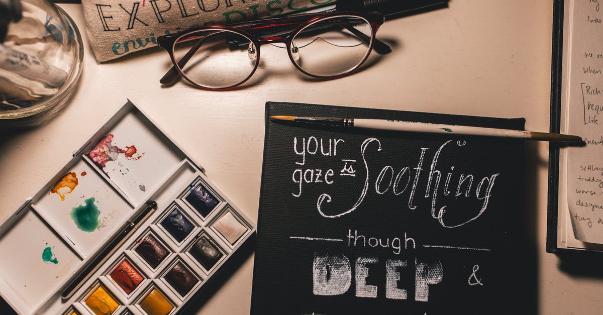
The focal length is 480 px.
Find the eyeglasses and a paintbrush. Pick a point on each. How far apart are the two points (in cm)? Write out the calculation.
Eyeglasses: at (287, 32), depth ~ 28.7 cm
Paintbrush: at (429, 128), depth ~ 27.0 cm
Offset across the image ~ 9.9 cm
Depth offset = 28.7 - 27.0 = 1.7 cm
Total distance = sqrt(offset across the image**2 + depth offset**2) = sqrt(9.9**2 + 1.7**2) = 10.0 cm
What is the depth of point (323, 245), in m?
0.266
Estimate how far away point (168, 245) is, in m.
0.268
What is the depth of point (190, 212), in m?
0.268
